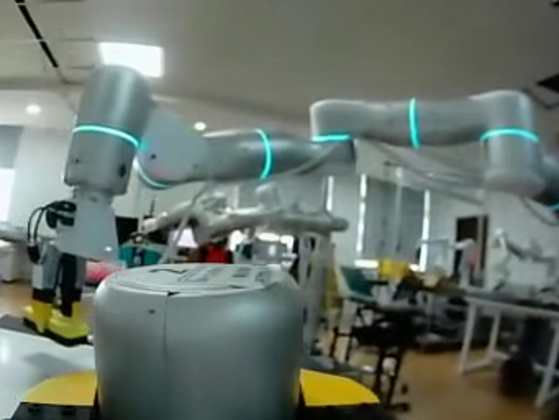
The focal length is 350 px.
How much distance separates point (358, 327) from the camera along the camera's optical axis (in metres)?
2.568

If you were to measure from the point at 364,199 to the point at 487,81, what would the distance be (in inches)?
99.21

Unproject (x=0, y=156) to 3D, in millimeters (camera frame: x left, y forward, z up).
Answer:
(3746, 3592, 798)

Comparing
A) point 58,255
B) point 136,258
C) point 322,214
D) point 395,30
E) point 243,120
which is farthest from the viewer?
point 243,120

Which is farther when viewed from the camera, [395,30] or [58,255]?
[395,30]

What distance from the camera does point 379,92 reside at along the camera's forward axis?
11.112 feet

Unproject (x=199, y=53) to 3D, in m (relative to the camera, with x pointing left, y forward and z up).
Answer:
(0.678, 2.897, 1.445)

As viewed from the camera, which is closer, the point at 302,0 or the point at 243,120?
the point at 302,0

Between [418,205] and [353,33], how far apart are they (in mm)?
3222

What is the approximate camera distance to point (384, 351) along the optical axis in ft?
7.044

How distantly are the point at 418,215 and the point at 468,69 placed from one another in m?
2.727

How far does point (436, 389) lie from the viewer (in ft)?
7.947

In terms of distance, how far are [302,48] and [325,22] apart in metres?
0.436

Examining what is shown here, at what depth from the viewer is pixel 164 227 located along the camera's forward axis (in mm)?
1619

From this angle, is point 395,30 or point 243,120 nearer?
point 395,30

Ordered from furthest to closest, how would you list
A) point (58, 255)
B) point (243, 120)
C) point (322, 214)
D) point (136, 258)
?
1. point (243, 120)
2. point (322, 214)
3. point (136, 258)
4. point (58, 255)

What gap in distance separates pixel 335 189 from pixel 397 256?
1346mm

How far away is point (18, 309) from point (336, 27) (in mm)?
3982

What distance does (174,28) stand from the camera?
8.179 feet

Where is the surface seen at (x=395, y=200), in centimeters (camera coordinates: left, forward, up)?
(-173.2, 494.6, 14.1)

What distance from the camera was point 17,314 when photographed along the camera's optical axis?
2.562 m

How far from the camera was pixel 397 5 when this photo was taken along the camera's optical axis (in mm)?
2046

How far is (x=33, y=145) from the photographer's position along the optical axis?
3786 mm
